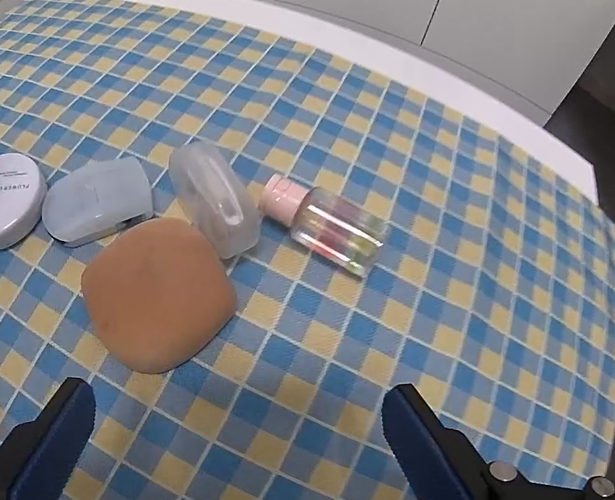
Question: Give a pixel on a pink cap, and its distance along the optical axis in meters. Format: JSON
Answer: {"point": [283, 200], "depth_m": 0.19}

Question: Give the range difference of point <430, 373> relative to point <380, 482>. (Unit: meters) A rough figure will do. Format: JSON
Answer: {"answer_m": 0.03}

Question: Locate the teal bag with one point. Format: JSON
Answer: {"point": null}

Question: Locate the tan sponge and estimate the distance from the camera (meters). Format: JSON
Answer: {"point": [159, 294], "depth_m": 0.15}

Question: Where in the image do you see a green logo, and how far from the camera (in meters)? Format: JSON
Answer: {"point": null, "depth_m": null}

